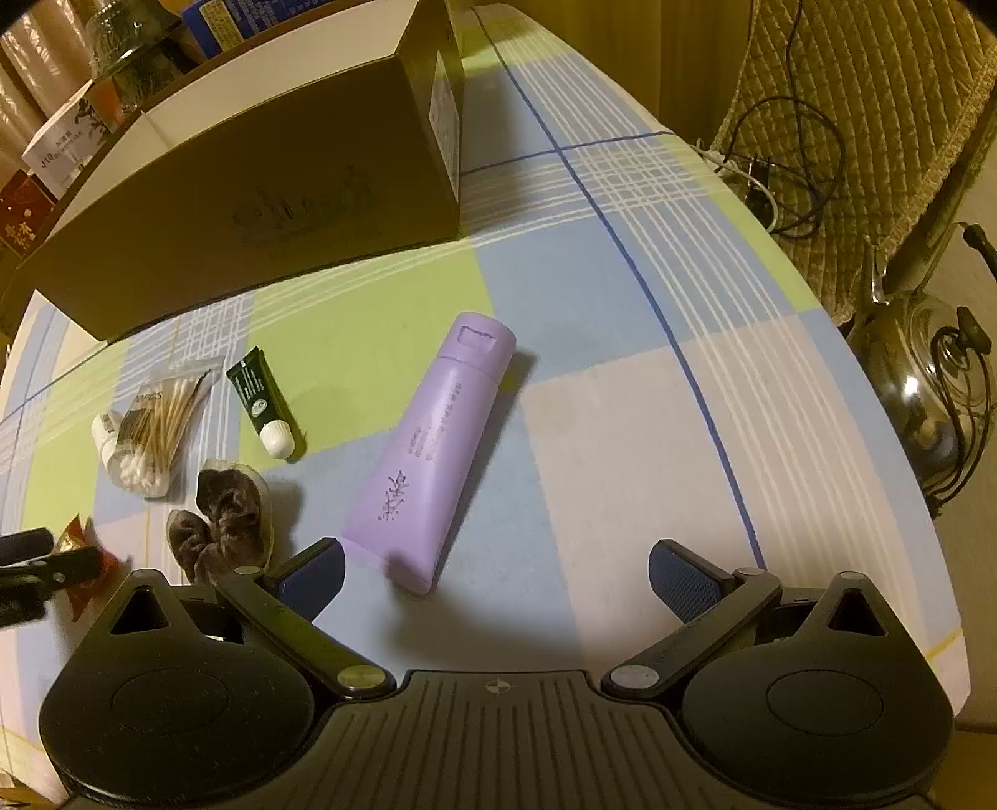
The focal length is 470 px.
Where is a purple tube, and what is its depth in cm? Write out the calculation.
Pixel: (396, 529)
Edge pixels: (382, 571), (472, 313)
Apparent size = √((472 − 382)² + (571 − 313)²) = 273 px
Actual size ≈ 10.9 cm
Distance from the camera = focal length × actual size ÷ apparent size = 470 × 10.9 ÷ 273 = 18.8 cm
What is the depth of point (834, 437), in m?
0.164
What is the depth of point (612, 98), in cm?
29.3
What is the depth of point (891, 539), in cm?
14.0
